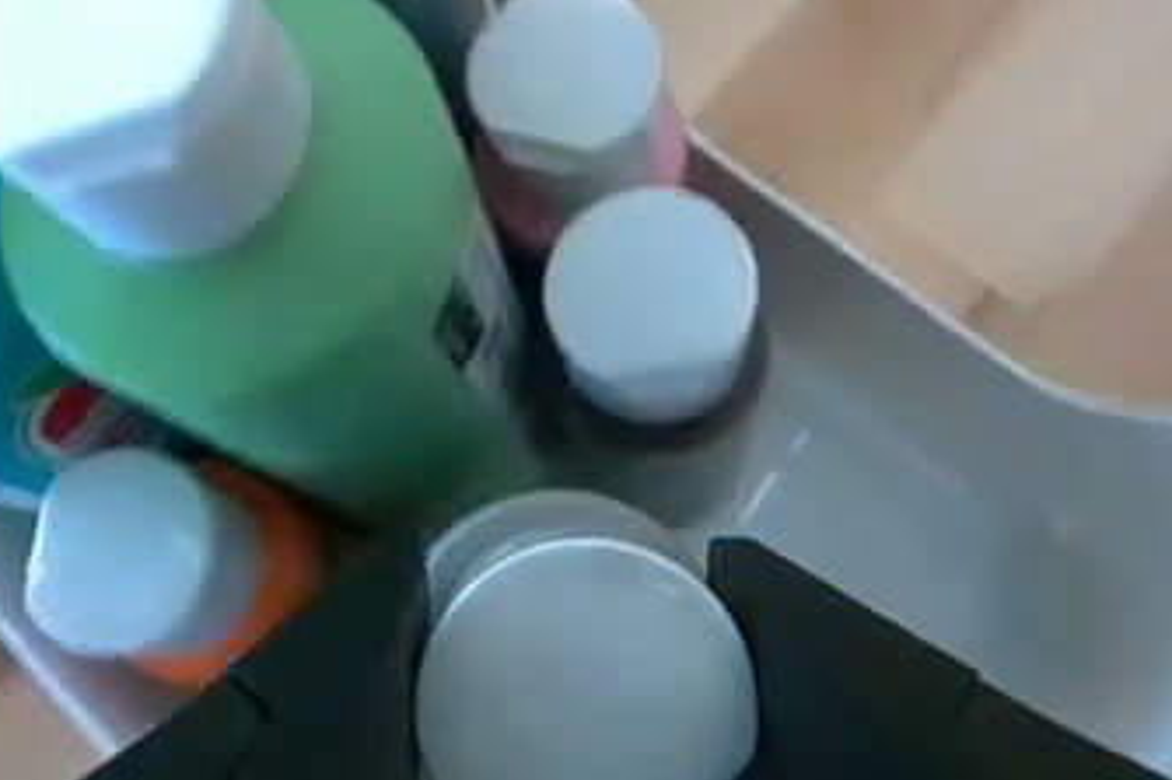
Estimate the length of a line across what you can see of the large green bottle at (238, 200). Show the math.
Actual size ≈ 4.8 cm
Edge pixels: (15, 293), (445, 116)
Size in pixels = √((445 - 15)² + (293 - 116)²) = 465 px
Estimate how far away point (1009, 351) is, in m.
0.234
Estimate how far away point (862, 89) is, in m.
0.254
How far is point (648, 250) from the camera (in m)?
0.143
